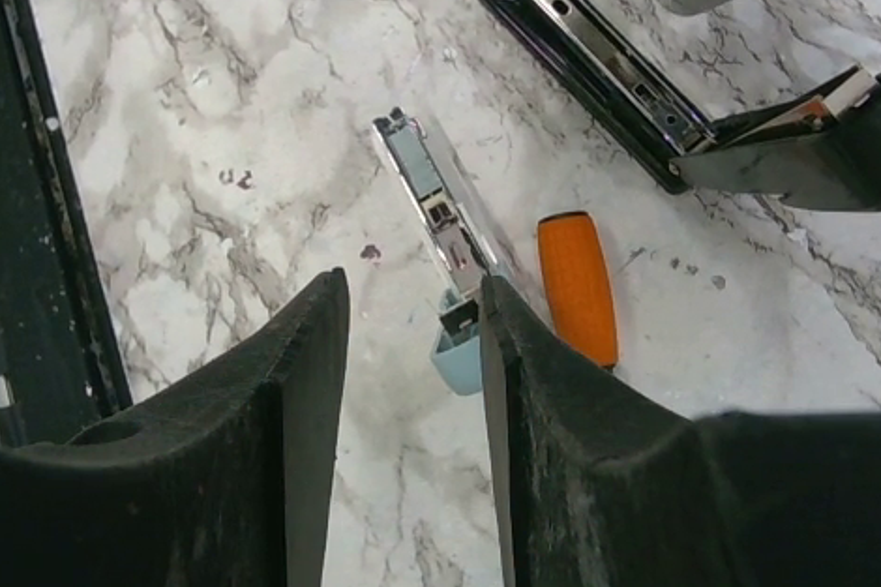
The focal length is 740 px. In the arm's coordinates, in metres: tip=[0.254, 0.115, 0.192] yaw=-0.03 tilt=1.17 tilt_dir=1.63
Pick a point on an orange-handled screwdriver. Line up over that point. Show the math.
Orange-handled screwdriver: at (576, 282)
Where the gripper would land: (522, 359)
Error right in the picture ≈ 0.026 m
Error up in the picture ≈ 0.028 m
Picture right, in the arm's axes = (cos(yaw), sin(yaw)) = (cos(-0.03), sin(-0.03)) = (1.000, -0.030)
Picture up, in the arm's axes = (-sin(yaw), cos(yaw)) = (0.030, 1.000)
Move = error right × picture right + error up × picture up = 0.026 × (1.000, -0.030) + 0.028 × (0.030, 1.000) = (0.027, 0.027) m
New position = tip + move = (0.254, 0.115) + (0.027, 0.027) = (0.281, 0.142) m
Distance to move = √(0.027² + 0.027²) = 0.038 m
Lined up already (within 0.02 m)? 0.038 ≥ 0.02, so no
